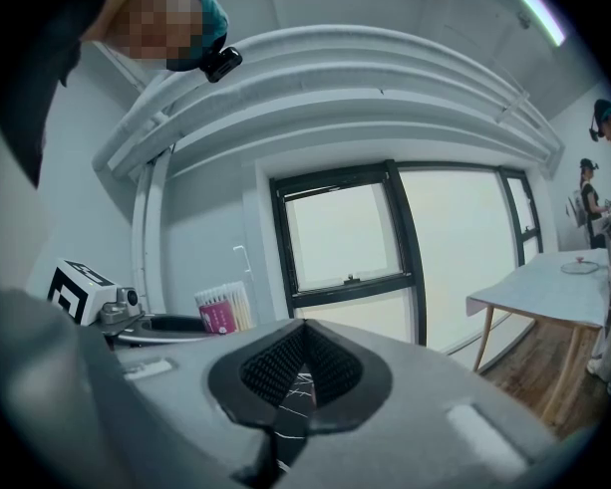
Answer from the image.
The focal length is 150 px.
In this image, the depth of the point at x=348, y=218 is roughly 106.7 cm.
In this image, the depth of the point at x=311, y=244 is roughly 108.2 cm.
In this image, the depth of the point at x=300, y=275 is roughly 107.9 cm.
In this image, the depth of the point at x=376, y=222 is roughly 105.2 cm.
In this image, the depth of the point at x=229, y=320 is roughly 12.9 cm.
